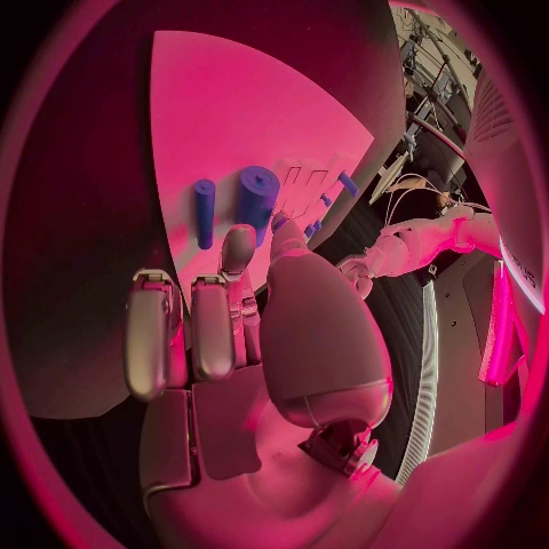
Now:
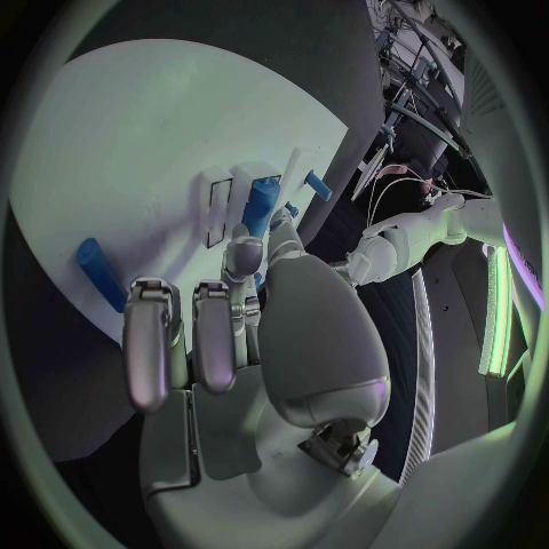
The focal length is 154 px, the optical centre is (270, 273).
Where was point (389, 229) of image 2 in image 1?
[404, 230]
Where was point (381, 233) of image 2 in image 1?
[396, 234]
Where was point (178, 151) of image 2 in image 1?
[274, 142]
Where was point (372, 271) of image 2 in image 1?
[386, 265]
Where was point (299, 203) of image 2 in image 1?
[329, 197]
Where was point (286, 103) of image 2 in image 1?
[336, 121]
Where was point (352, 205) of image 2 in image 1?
[369, 208]
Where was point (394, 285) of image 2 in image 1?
[404, 292]
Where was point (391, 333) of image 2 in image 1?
[398, 339]
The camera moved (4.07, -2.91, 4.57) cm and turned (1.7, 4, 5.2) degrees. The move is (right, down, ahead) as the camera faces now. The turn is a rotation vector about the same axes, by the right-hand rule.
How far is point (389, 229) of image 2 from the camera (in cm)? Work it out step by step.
Same point in image 1: (404, 230)
Lens distortion: too large to triangulate
Depth by eye ≈ 31.1 cm
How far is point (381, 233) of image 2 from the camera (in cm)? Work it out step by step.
Same point in image 1: (396, 234)
Lens distortion: too large to triangulate
Depth by eye ≈ 33.4 cm
